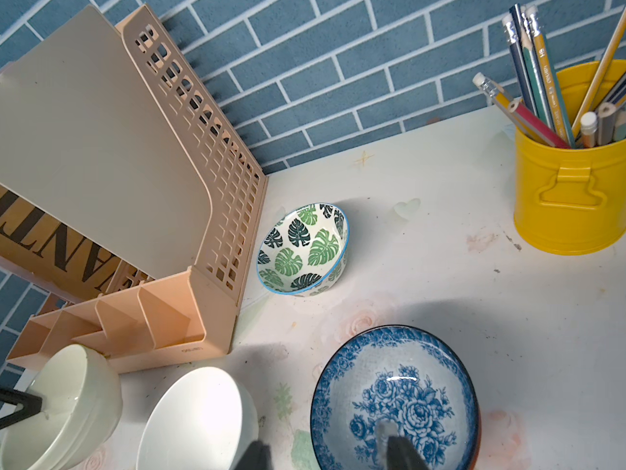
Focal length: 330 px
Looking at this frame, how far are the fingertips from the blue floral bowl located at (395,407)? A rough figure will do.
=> It measures 19 cm.
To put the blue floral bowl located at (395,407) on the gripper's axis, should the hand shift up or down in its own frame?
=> You'd move down.
